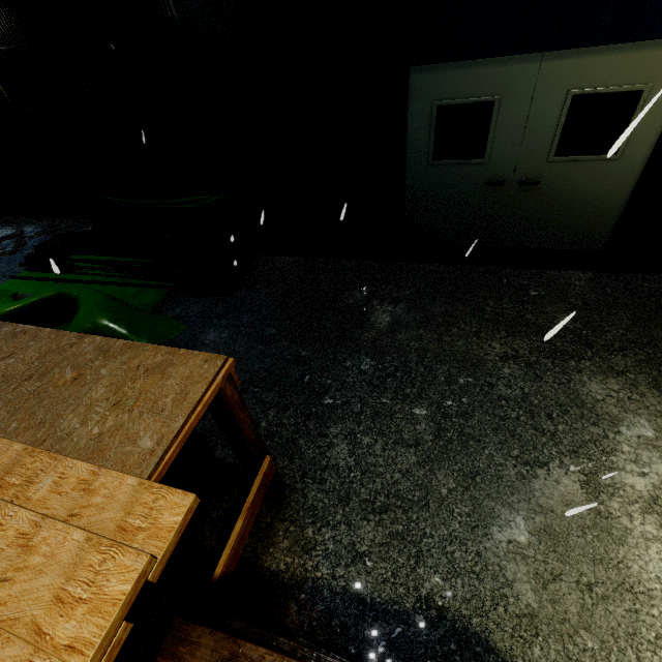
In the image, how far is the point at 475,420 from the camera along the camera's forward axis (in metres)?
3.33

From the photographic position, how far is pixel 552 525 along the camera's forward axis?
2.60 m

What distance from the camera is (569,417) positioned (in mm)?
3242

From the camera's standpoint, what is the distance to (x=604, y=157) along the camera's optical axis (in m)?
4.27

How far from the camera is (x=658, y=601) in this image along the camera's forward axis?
7.26 feet

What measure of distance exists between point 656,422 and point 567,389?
724 millimetres

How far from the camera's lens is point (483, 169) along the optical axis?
4.75 meters

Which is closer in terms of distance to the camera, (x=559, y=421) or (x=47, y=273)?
(x=559, y=421)

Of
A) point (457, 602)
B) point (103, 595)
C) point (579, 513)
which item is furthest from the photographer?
point (579, 513)

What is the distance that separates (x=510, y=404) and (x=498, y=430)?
1.19 feet

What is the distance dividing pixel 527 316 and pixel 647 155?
2.45m

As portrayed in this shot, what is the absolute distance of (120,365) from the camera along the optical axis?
6.31 ft

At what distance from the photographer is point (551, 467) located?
292 centimetres

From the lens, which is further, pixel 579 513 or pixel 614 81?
pixel 614 81

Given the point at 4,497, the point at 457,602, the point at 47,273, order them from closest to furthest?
the point at 4,497 < the point at 457,602 < the point at 47,273

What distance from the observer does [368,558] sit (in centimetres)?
257

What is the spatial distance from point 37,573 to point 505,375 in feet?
12.8

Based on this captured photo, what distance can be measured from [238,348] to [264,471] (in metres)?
2.33

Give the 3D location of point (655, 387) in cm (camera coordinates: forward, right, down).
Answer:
(338, 331, 58)

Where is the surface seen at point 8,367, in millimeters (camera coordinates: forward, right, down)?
(2023, -1970, 224)

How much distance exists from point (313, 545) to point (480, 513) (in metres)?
1.39

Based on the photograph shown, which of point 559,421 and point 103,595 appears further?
point 559,421

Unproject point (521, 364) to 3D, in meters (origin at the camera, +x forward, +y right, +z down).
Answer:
(3.78, 2.18, 0.38)
